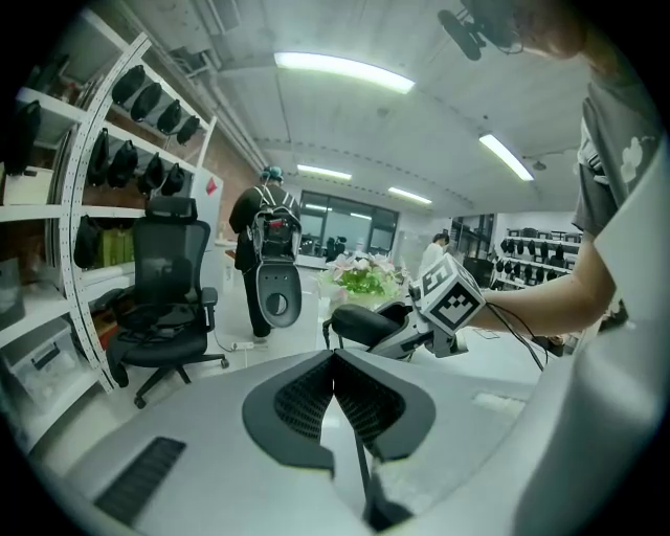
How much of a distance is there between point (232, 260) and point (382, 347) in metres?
2.492

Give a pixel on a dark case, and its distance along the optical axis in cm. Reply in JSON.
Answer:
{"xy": [361, 326], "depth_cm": 23.8}

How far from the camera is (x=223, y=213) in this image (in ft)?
7.982

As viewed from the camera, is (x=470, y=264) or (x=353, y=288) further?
(x=470, y=264)

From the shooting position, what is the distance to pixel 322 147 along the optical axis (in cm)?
280.0

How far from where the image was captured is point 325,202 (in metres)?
4.705

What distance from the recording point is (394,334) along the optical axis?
222mm

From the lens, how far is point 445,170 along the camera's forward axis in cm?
248.5

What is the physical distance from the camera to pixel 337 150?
2830 millimetres

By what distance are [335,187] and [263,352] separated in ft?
15.551

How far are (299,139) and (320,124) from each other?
29.01 inches

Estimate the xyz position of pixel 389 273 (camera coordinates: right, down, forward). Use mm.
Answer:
(131, 14, 359)

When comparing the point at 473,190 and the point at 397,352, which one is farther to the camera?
the point at 473,190

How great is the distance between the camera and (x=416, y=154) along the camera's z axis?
234.9 centimetres

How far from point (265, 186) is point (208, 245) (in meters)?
1.052

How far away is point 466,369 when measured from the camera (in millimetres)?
236

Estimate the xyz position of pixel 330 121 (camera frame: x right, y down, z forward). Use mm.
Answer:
(-59, -2332, 1996)
